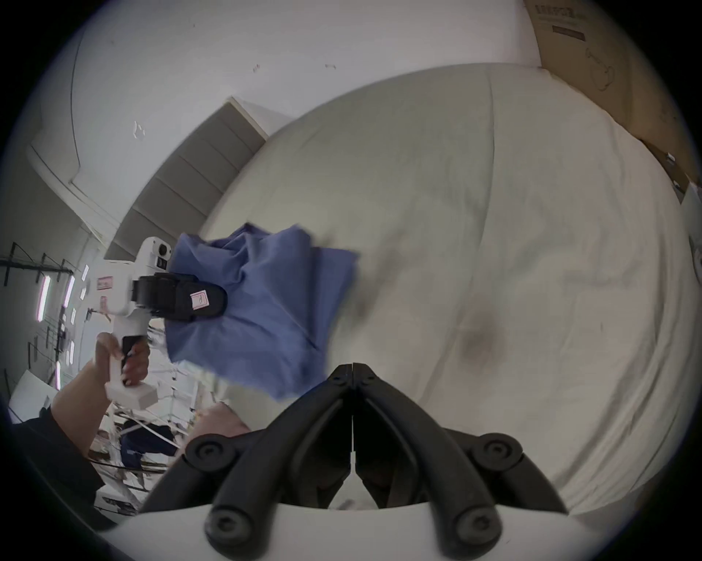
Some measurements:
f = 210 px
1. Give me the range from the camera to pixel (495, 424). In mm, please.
103 millimetres.
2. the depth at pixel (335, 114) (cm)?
55.4 centimetres.
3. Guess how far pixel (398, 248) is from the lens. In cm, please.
20.6 centimetres.
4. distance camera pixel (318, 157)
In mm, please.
410 millimetres.
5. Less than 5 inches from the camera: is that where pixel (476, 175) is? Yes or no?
No.
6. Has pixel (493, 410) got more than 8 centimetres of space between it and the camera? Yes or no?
Yes.
